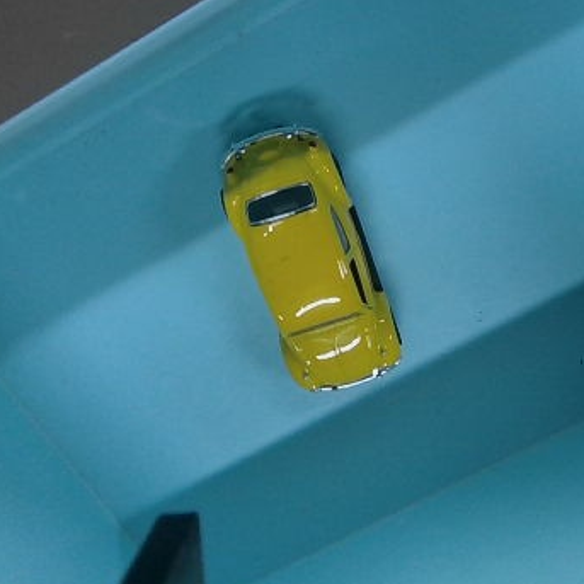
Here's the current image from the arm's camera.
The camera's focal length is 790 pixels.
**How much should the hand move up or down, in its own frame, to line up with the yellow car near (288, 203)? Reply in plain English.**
The gripper's vertical error to the yellow car near (288, 203), expressed in its own frame, is 58 mm up.

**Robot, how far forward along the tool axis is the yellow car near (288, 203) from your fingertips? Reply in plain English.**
In the pointing direction, the distance still to close between the jaws and the yellow car near (288, 203) is 124 mm.

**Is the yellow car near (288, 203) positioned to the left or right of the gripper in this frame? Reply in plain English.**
In the photo, the yellow car near (288, 203) is found to the left of the gripper.

